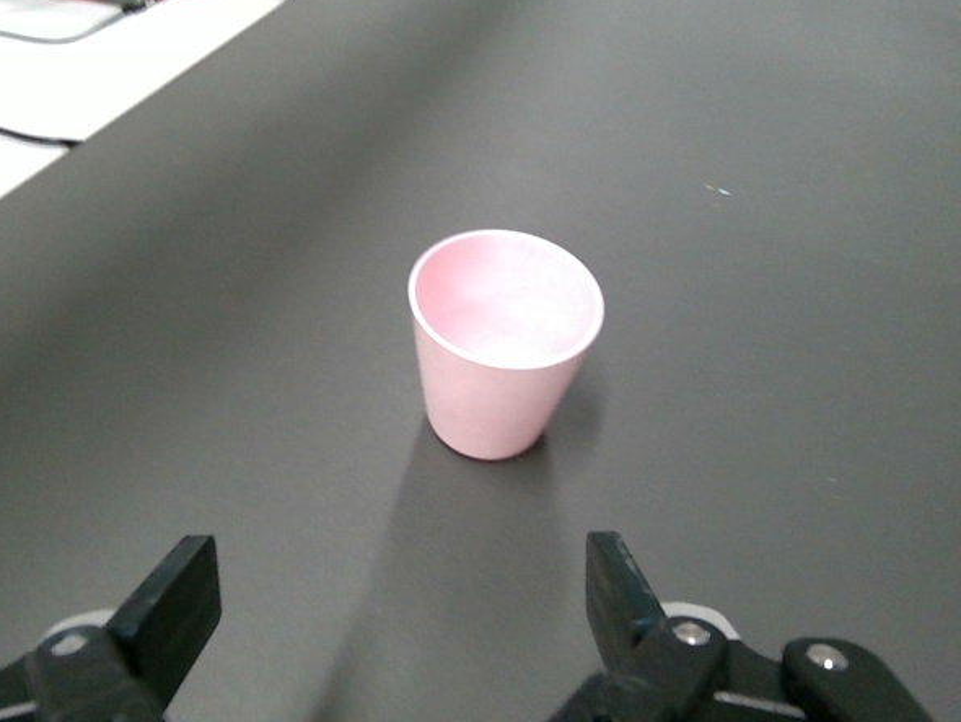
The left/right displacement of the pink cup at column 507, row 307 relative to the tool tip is 3.8 cm right.
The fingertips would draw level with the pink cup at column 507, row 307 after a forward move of 12.8 cm.
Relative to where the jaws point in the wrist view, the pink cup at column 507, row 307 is 6.5 cm up.
